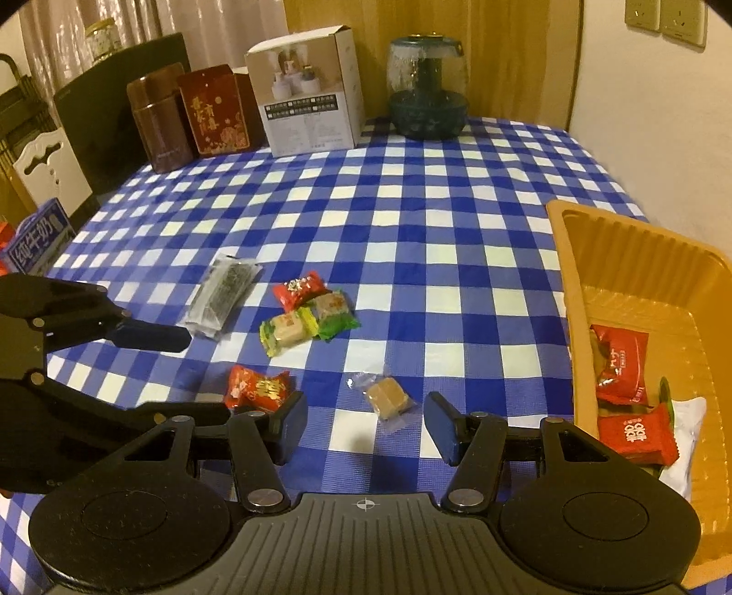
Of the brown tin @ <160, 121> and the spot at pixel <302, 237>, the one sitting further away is the brown tin @ <160, 121>.
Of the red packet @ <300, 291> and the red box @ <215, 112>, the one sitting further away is the red box.
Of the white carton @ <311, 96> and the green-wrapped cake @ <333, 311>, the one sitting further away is the white carton.
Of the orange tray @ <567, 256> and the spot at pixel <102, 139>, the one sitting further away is the spot at pixel <102, 139>.
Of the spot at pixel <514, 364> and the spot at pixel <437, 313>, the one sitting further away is the spot at pixel <437, 313>.
